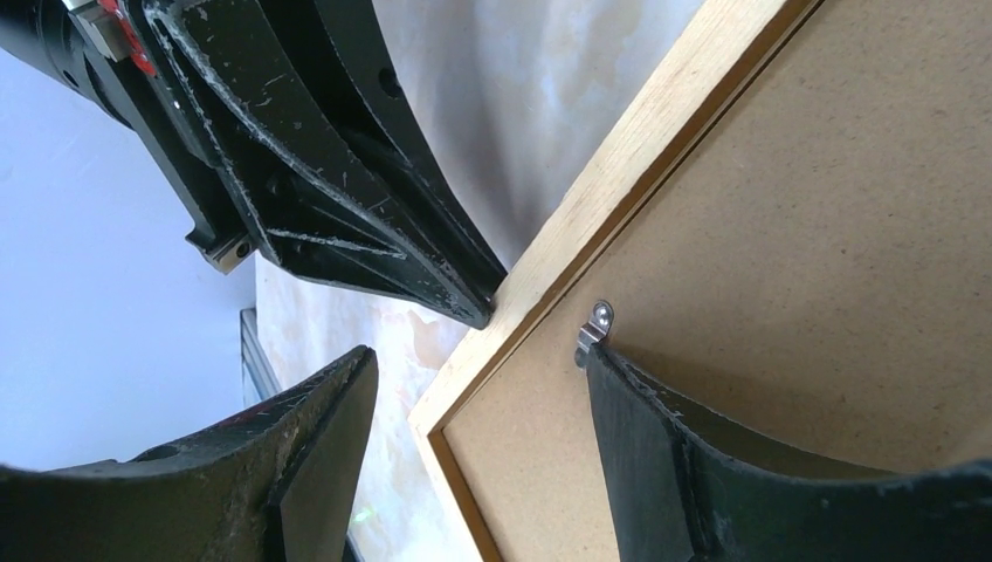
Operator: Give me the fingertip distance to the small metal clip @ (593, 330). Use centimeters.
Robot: 3.4
